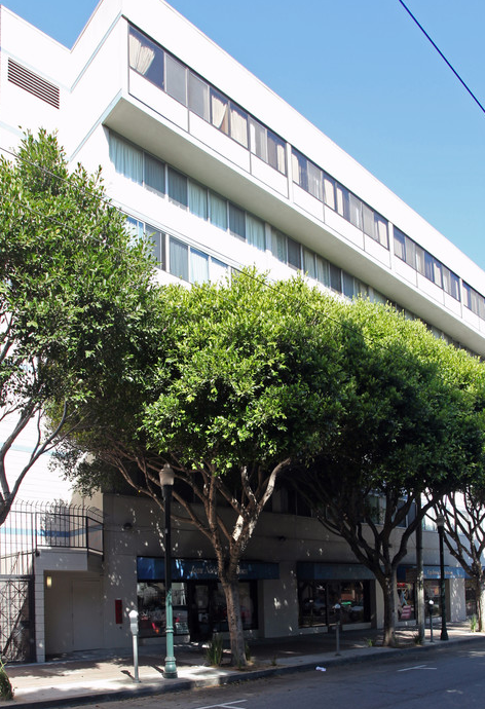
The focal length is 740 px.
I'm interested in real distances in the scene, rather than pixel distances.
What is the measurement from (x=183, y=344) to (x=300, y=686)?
773cm

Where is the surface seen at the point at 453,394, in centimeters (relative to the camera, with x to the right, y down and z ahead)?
(657, 123, 2309)

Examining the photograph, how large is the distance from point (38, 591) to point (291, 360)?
9103mm

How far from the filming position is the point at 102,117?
22720mm

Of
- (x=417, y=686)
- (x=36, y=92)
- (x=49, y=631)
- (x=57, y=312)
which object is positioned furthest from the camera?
(x=36, y=92)

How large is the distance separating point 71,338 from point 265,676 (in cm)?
1006

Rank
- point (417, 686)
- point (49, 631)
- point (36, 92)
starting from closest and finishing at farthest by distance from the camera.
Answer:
point (417, 686), point (49, 631), point (36, 92)

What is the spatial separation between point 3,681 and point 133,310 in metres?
7.05

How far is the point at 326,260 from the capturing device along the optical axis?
33.0m

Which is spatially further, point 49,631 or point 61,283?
point 49,631

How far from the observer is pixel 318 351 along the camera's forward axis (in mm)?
17062

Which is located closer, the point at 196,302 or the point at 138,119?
the point at 196,302

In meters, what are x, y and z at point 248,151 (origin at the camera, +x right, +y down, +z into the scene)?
(0.20, -7.31, 26.62)

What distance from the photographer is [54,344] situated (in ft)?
42.5

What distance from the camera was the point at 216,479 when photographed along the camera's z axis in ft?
57.9

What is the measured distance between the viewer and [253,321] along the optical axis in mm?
15876

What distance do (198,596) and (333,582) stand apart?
9.15m

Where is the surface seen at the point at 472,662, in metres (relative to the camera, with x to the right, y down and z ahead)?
(6.14, 8.23, 19.86)

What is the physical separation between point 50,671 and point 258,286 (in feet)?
33.7

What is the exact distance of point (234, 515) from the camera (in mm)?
26163

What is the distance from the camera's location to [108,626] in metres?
21.8

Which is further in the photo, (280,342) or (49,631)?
(49,631)

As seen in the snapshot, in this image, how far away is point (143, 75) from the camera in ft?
74.8
